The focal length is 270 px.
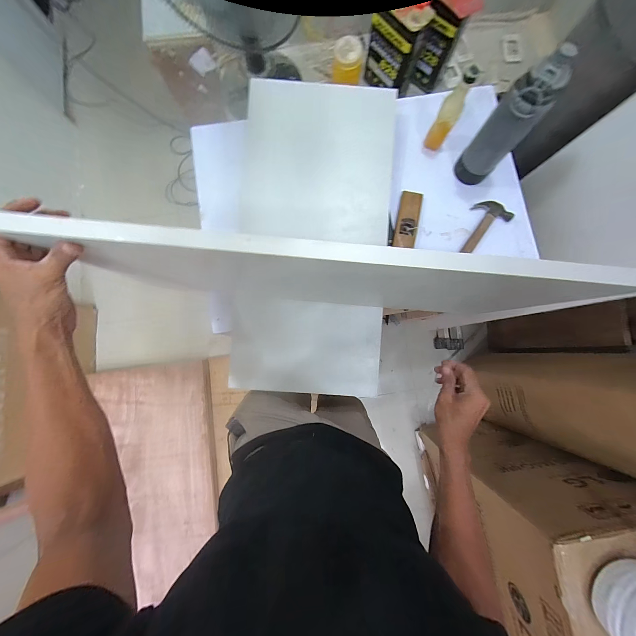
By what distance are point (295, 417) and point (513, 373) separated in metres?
0.93

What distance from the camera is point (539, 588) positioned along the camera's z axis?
66.2 cm

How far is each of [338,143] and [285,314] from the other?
18.98 inches

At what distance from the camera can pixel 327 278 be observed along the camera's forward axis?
27.68 inches

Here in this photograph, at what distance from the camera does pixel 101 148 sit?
5.449ft

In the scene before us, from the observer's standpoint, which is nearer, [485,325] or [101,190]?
[485,325]

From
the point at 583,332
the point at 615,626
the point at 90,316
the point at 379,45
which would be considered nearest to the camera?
the point at 615,626

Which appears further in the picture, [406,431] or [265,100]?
[406,431]

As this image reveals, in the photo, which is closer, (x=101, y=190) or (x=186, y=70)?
(x=186, y=70)

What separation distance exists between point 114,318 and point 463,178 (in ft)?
5.92

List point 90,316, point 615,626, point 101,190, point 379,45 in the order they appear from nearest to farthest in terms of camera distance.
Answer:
1. point 615,626
2. point 379,45
3. point 90,316
4. point 101,190

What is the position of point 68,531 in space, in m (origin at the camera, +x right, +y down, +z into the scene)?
(-0.277, 0.237, 0.302)

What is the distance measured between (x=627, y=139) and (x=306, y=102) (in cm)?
118.7

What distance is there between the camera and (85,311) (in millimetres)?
1486

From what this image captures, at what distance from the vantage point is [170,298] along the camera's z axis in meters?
1.57

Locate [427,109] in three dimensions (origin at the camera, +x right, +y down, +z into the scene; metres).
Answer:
(0.312, -0.595, 0.776)

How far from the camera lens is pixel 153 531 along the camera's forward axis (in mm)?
1345

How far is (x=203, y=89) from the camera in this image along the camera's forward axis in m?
1.34

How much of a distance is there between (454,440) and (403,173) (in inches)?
26.79

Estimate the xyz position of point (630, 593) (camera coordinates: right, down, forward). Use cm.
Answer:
(60.6, 53.4, 52.7)

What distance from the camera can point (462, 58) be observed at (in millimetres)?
1000

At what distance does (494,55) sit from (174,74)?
1390 millimetres

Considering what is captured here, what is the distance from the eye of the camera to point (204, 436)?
54.72 inches
